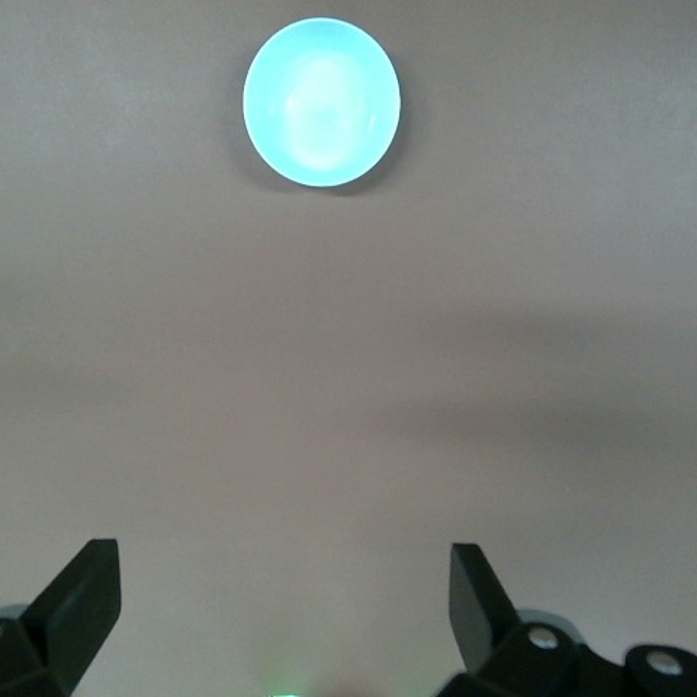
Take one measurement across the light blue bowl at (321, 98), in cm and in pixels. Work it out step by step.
True size ~ 12.2 cm
Opposite edges: (244, 102), (400, 102)
Size in the image = 400 - 244 = 156 px
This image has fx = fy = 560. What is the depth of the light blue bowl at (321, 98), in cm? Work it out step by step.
Distance = focal length * true size / size in the image = 560 * 12.2 / 156 = 43.8 cm
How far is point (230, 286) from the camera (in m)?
0.506
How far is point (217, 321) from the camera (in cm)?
51.4
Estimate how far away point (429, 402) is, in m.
0.528
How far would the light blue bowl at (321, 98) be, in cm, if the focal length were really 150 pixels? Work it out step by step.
Distance = focal length * true size / size in the image = 150 * 12.2 / 156 = 11.7 cm
